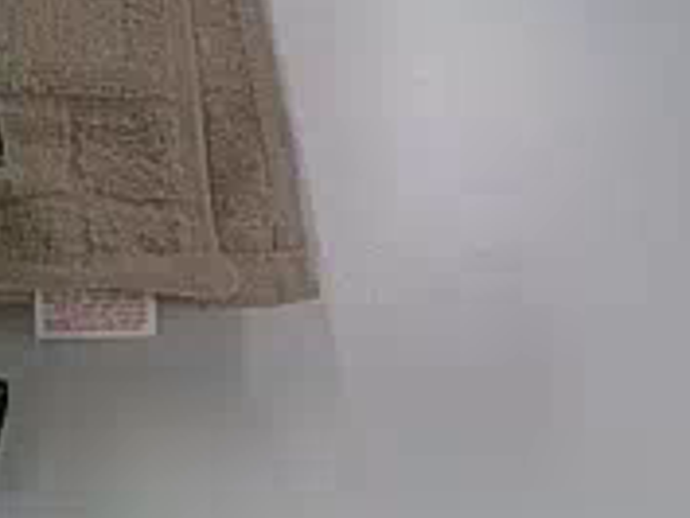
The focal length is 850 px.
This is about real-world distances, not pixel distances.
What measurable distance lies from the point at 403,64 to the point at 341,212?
0.07 metres

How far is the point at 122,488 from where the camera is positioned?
19.8cm

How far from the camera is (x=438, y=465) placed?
0.765ft

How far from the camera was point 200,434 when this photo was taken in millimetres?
212

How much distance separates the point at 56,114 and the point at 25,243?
0.04 meters

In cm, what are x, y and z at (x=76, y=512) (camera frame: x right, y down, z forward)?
(-6.2, 5.9, 19.2)

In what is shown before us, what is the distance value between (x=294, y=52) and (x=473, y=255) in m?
0.09

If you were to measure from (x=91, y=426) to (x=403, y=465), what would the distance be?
0.273ft

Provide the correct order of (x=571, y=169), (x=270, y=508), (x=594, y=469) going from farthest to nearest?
(x=571, y=169) > (x=594, y=469) > (x=270, y=508)

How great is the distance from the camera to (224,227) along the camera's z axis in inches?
9.21

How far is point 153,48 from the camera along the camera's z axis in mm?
248

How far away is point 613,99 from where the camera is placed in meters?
0.32

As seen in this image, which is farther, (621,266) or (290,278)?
(621,266)

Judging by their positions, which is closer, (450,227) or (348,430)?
(348,430)

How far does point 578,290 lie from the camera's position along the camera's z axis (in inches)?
10.95

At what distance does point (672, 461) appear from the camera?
0.26m

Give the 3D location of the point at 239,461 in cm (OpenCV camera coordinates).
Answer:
(-2.7, 5.1, 21.3)
